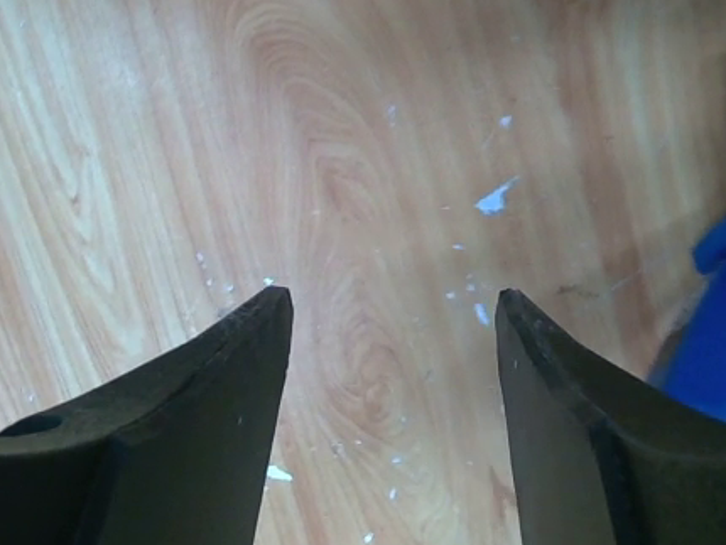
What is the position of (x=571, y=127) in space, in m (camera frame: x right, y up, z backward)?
(0.073, 0.051, -0.223)

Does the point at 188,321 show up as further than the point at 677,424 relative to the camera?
Yes

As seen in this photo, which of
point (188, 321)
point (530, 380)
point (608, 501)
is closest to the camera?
point (608, 501)

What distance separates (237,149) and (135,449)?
17.4cm

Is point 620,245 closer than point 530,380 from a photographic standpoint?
No

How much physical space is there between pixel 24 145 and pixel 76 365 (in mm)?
83

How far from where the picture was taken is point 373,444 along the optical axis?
258 millimetres

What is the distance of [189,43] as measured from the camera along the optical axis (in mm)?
228

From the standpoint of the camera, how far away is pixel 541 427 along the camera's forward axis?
0.101 meters

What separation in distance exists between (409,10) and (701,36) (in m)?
0.102

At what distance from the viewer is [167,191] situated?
24.1 cm

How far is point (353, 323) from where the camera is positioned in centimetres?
24.7

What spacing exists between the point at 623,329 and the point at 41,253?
8.53 inches

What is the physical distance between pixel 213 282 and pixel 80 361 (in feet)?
0.199

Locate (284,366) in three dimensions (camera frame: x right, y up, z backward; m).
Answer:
(-0.017, -0.021, -0.150)

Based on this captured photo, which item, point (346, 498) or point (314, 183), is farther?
point (346, 498)

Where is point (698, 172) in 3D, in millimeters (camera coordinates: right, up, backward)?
(119, 35, -222)

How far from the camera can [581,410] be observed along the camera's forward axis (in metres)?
0.081

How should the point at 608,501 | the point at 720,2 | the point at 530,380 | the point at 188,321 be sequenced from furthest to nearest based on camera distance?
the point at 188,321, the point at 720,2, the point at 530,380, the point at 608,501

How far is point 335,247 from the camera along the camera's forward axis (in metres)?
0.241

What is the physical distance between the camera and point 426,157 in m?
0.230

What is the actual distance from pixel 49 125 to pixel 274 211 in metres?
0.085

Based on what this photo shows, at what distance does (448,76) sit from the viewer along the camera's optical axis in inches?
8.77
